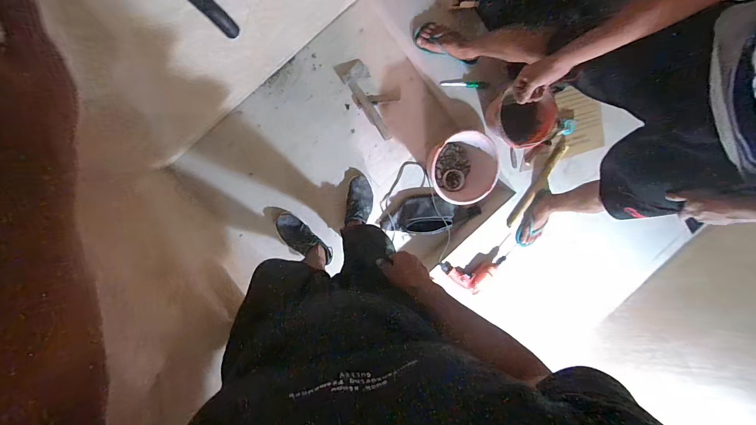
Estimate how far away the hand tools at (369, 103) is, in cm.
130.4
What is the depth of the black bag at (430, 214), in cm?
140.2
